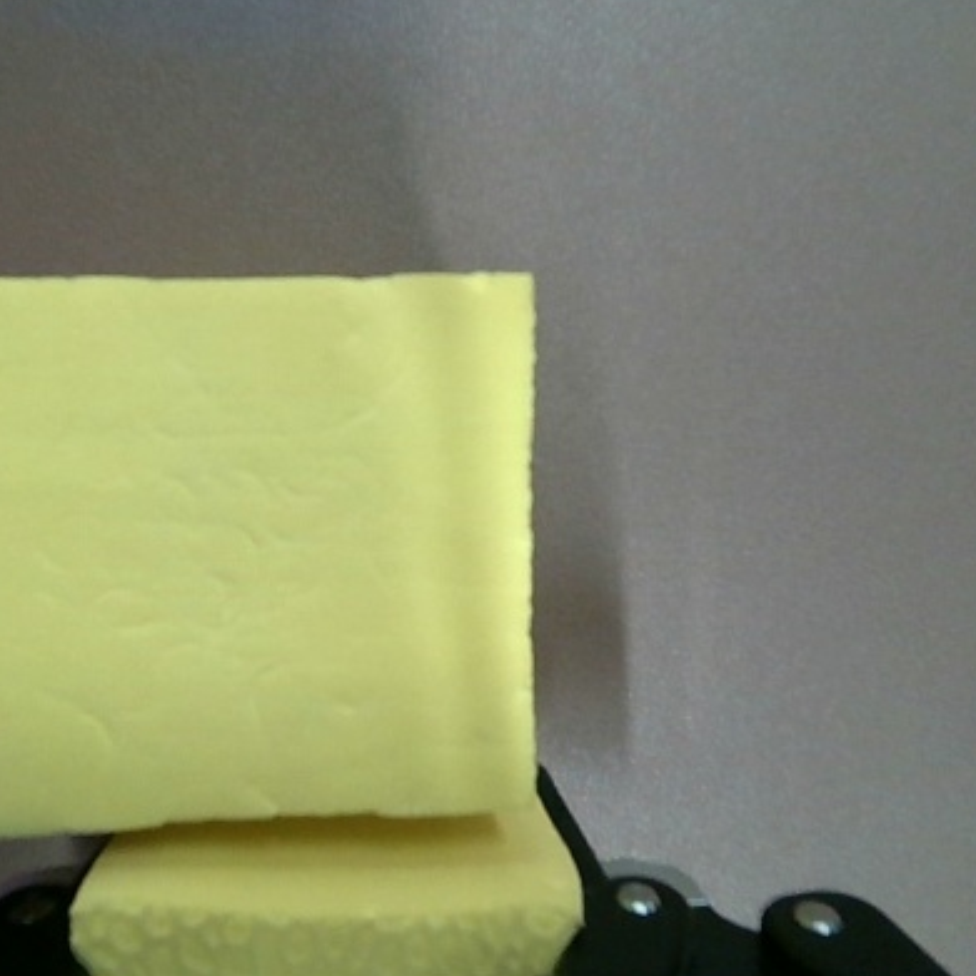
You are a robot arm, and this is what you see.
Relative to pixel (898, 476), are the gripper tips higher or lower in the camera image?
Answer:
lower
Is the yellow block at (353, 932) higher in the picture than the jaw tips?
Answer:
no
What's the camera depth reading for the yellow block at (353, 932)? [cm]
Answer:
10.0 cm
